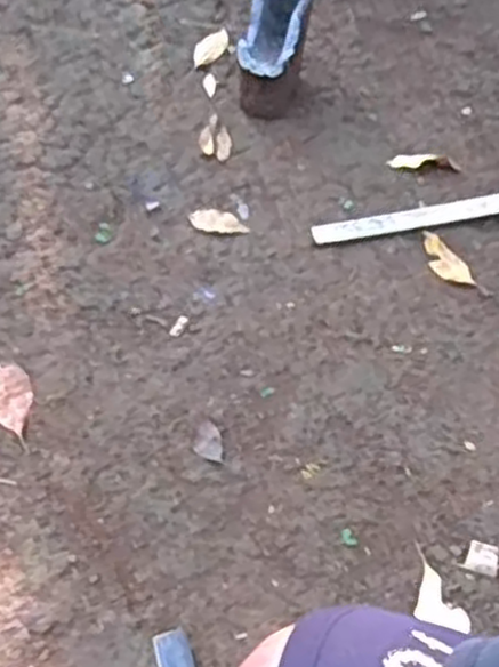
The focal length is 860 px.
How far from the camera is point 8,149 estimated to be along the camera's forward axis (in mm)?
1252

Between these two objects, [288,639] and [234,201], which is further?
[234,201]

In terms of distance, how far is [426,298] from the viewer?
1.104m

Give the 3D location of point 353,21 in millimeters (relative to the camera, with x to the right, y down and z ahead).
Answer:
(157, -474, 1422)

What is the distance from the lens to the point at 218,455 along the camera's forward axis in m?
0.963

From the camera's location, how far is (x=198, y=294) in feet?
3.637

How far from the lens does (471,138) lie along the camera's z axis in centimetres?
126.1

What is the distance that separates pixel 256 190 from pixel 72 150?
0.273m

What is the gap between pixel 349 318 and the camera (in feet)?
3.550

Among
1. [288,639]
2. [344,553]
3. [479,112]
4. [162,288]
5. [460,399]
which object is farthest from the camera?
[479,112]

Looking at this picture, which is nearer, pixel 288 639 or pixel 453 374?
pixel 288 639

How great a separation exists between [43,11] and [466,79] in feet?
2.172

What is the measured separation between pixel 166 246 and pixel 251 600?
0.503 metres

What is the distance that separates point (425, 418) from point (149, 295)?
380 millimetres

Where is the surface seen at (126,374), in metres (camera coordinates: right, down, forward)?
(-0.149, 0.050, 1.034)

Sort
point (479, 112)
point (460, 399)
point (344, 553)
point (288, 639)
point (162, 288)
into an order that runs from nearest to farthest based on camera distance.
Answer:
point (288, 639) → point (344, 553) → point (460, 399) → point (162, 288) → point (479, 112)

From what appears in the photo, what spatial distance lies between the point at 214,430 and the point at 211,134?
0.491 m

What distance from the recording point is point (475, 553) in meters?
0.876

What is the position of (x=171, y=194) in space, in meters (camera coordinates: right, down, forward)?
(-0.108, -0.187, 1.220)

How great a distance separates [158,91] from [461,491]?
0.759m

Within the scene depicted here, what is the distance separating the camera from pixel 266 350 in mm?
1052

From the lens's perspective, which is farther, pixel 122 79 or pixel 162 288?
pixel 122 79

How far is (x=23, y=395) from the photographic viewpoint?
101.8 centimetres
